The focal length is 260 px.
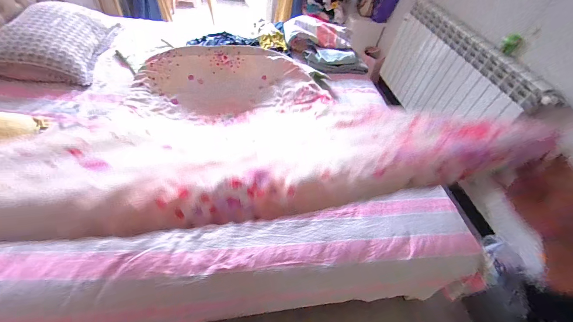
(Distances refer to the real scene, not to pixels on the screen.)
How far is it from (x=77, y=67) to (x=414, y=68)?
2288 millimetres

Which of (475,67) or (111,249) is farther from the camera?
(475,67)

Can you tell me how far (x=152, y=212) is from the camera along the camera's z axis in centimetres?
23.2

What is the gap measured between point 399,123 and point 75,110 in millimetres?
1371

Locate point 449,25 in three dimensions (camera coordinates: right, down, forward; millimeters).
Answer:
(1101, -914, 1729)

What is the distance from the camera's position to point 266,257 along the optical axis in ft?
2.613

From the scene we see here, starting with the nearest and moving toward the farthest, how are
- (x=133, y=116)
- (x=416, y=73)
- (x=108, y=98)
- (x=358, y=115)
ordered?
(x=358, y=115), (x=133, y=116), (x=108, y=98), (x=416, y=73)

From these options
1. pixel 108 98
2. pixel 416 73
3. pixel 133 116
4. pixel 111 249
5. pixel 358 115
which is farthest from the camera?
pixel 416 73

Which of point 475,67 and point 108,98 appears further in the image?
point 475,67

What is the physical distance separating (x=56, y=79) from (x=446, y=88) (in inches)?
90.78

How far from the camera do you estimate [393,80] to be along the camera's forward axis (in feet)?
7.881

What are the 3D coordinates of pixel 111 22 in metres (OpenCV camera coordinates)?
(-1.156, -0.917, 1.693)

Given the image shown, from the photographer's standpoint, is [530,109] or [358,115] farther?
[530,109]

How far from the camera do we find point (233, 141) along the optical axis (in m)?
0.502

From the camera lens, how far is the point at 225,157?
0.398 metres

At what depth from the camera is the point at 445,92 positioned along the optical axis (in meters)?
1.805

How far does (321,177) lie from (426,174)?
0.111 m

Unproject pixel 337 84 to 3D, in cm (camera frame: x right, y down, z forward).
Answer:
(31.0, -46.6, 156.4)

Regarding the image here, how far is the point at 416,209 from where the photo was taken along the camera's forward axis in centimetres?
97.0

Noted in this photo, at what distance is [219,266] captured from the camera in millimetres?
767

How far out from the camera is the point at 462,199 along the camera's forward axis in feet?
5.080

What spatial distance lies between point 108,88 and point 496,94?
6.680ft

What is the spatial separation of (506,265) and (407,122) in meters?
1.514
